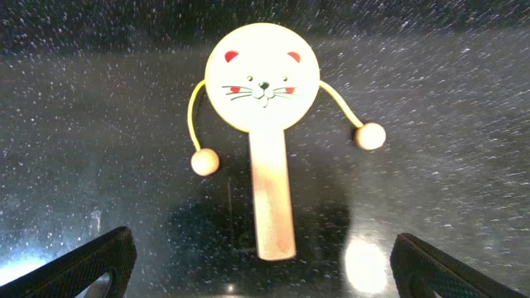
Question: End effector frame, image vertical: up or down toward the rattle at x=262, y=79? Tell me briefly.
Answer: It has to go up to point at the rattle at x=262, y=79.

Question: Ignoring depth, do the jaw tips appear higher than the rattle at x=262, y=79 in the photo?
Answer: No.

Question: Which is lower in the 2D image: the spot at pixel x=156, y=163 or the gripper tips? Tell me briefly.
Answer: In the 2D image, the gripper tips appear lower than the spot at pixel x=156, y=163.

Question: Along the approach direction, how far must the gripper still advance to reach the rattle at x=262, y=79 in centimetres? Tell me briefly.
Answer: The rattle at x=262, y=79 is 4 cm ahead.

